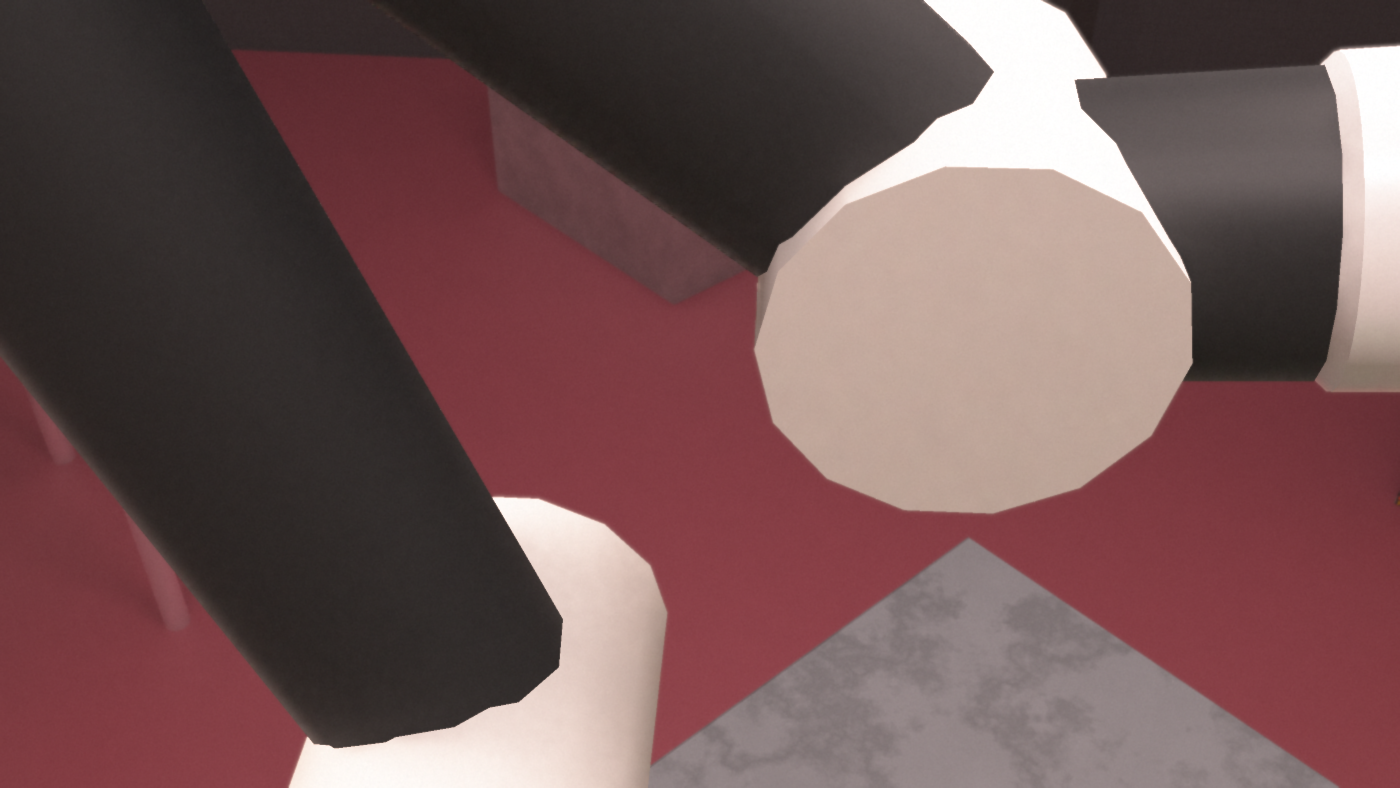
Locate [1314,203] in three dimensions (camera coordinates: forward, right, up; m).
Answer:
(0.234, 0.108, 0.033)

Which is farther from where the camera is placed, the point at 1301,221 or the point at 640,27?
the point at 1301,221

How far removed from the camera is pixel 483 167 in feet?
7.959

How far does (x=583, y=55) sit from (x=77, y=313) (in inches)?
3.55

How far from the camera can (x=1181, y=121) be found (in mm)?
244

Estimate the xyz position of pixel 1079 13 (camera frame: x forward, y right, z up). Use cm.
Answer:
(216.9, 61.7, 61.9)

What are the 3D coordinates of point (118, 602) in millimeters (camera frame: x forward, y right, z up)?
(1581, -689, -247)

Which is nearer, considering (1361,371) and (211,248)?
(211,248)

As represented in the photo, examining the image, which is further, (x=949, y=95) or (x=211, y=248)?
(x=949, y=95)

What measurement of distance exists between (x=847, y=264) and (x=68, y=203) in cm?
12.7

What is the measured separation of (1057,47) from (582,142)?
4.12 inches

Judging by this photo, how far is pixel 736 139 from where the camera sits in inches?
8.88

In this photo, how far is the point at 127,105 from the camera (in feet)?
0.663

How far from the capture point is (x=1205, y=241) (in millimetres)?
239

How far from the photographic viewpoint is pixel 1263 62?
263.8 centimetres

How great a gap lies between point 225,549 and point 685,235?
179.1 centimetres

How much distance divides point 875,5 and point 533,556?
0.153 m

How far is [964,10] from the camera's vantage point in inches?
10.85

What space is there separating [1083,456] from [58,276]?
0.606 feet

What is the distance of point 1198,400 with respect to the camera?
6.207ft

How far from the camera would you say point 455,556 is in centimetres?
26.6
